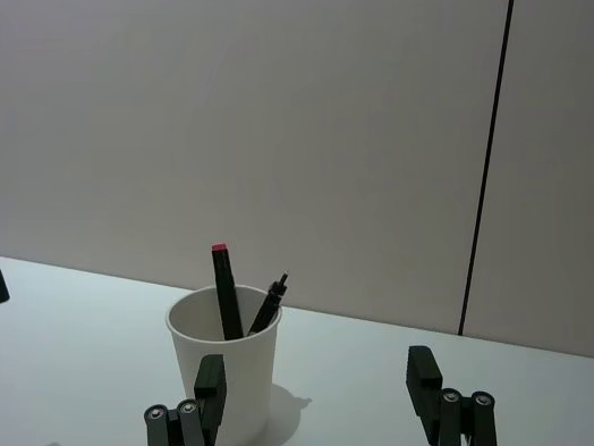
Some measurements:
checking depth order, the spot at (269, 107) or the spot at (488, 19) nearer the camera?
spot at (488, 19)

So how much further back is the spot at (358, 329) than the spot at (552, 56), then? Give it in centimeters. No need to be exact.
13

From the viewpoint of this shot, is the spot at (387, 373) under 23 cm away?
No.

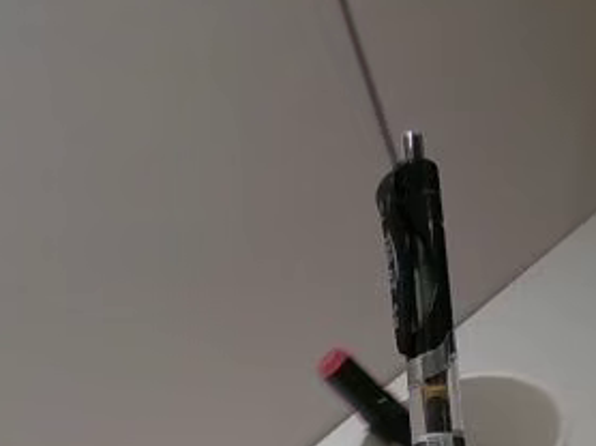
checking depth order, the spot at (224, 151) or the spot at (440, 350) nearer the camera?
spot at (440, 350)

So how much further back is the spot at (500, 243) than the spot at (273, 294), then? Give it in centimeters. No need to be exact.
13

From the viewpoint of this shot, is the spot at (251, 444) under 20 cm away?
No.

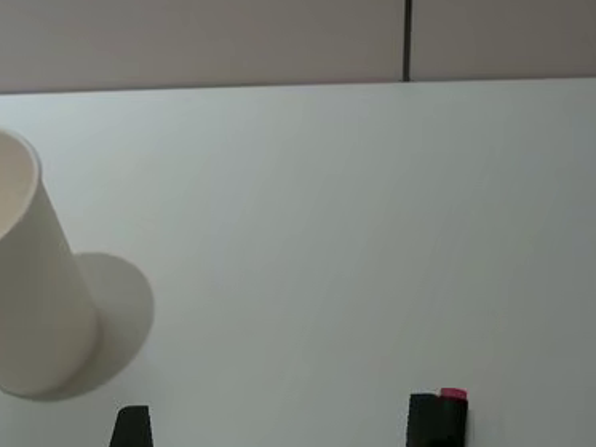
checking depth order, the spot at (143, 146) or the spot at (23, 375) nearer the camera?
spot at (23, 375)

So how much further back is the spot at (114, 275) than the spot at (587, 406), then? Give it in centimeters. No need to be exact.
7

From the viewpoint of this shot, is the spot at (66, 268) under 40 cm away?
Yes.

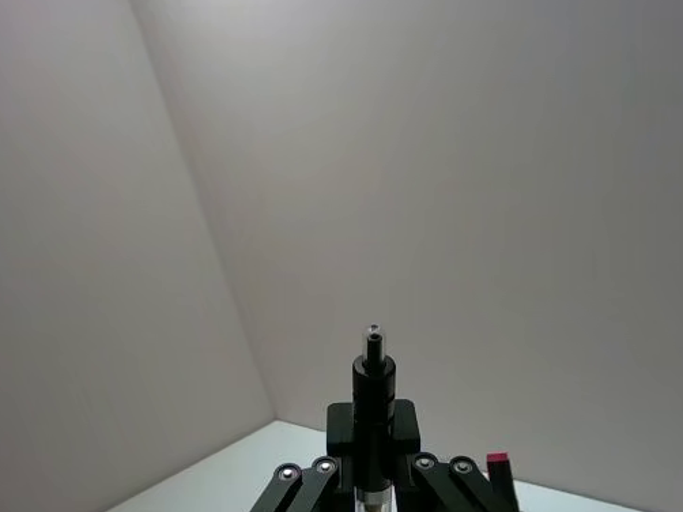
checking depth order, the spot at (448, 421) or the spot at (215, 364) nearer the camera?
spot at (448, 421)

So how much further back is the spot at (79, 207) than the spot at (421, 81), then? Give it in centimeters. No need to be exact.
32

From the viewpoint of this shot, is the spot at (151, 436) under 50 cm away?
No.

